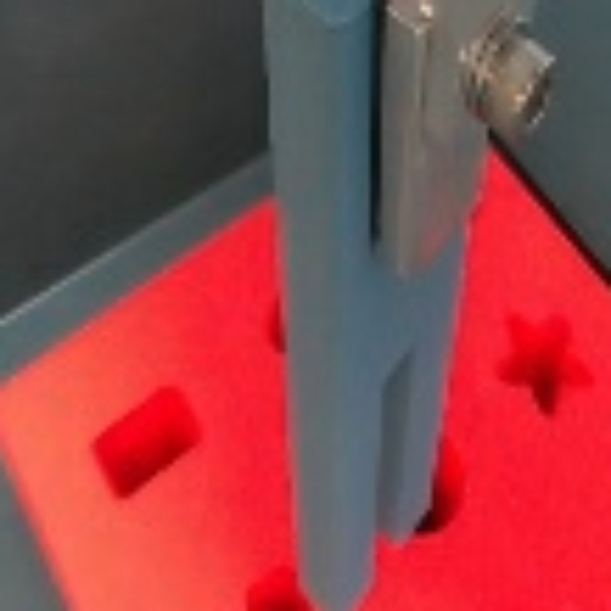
| the point at column 109, row 440 z-depth | 0.33 metres |
| the point at column 322, row 327-the point at column 518, row 568 closer to camera | the point at column 322, row 327 |
| lens-to-point at column 383, row 249 distance | 0.14 metres |
| estimated depth of the point at column 524, row 294 | 0.36 metres |
| far object the point at column 255, row 389 vs the point at column 92, row 243 | the point at column 92, row 243 |
| spatial distance the point at column 109, row 440 to the point at column 255, row 389 | 0.06 metres |
